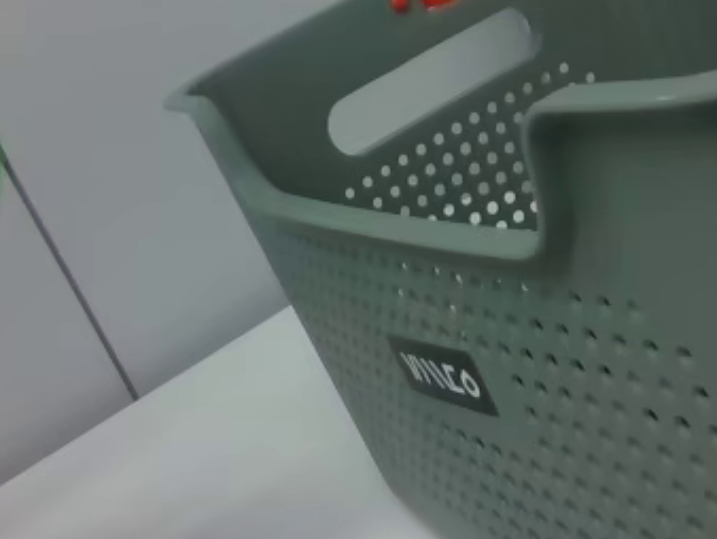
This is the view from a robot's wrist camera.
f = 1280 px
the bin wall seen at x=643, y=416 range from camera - 0.299 meters.
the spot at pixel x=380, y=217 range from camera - 0.358 meters.
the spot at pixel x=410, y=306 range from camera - 0.376 meters.
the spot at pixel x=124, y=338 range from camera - 0.815 meters.
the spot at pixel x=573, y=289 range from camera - 0.290 meters.
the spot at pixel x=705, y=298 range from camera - 0.253 meters.
